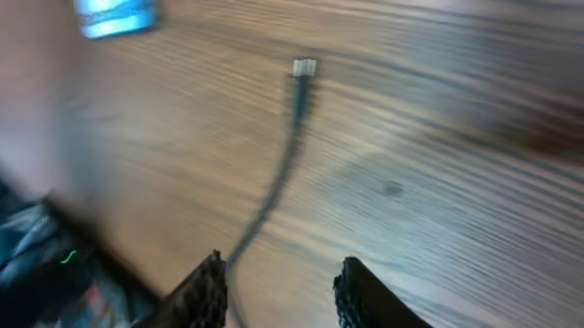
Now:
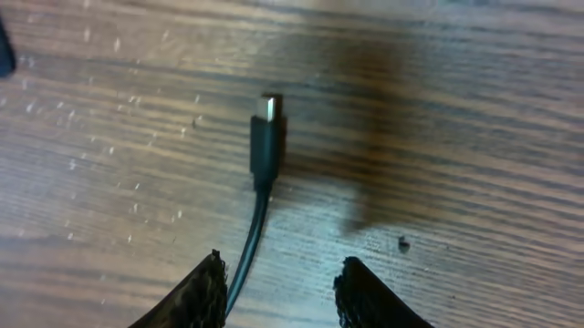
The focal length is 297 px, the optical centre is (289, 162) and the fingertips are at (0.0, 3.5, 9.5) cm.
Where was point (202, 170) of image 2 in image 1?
[260, 110]
